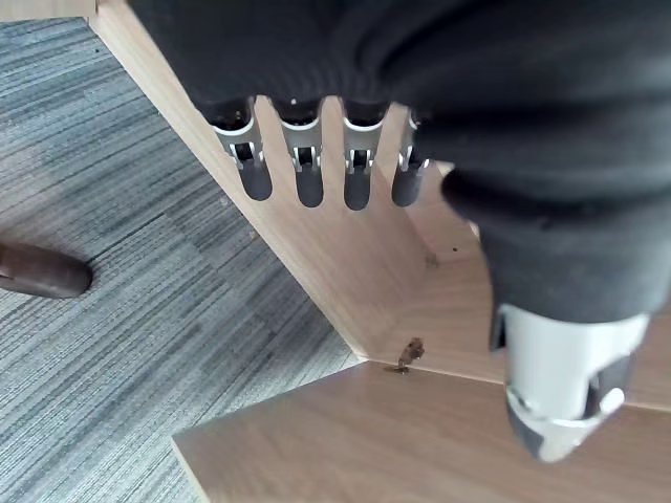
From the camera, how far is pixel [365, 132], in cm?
13.4

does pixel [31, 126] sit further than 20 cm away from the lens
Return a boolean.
True

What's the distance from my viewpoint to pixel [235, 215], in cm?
64.9

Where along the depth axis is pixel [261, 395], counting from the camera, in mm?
637

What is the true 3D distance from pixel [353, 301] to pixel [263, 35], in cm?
68.4

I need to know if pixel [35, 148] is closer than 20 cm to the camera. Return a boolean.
False

